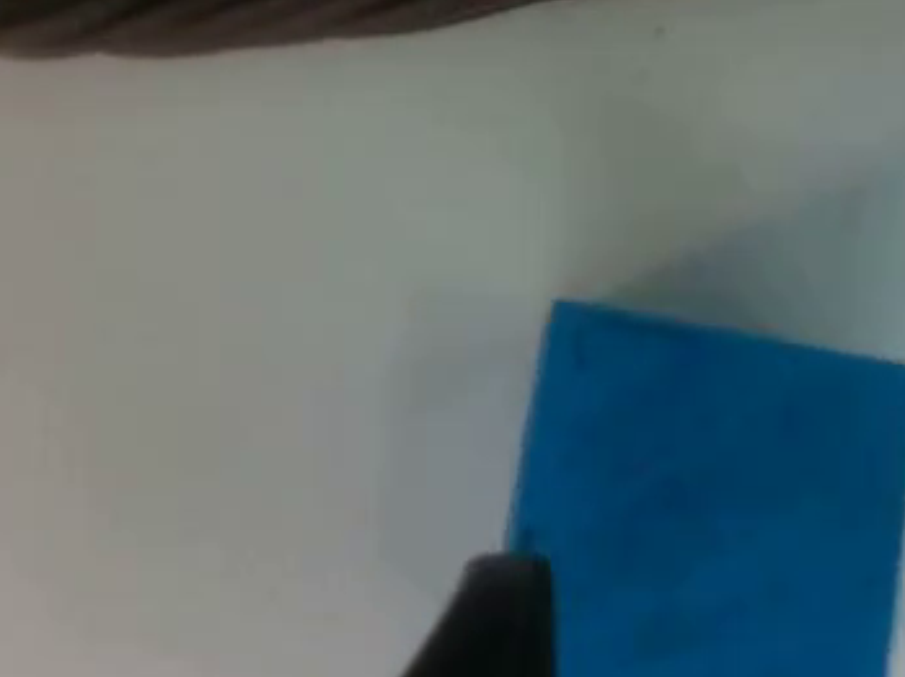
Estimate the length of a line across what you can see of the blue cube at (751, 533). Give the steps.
True size ≈ 4.9 cm
Opposite edges: (516, 491), (897, 560)
Size in the image = √((897 − 516)² + (560 − 491)²) = 387 px
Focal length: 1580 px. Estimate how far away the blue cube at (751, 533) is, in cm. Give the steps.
Distance = focal length × true size ÷ size in the image = 1580 × 4.9 ÷ 387 = 20.0 cm
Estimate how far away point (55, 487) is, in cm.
24.0
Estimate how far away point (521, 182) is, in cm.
25.4
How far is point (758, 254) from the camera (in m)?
0.255
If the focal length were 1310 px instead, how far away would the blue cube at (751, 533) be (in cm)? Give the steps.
Distance = focal length × true size ÷ size in the image = 1310 × 4.9 ÷ 387 = 16.6 cm
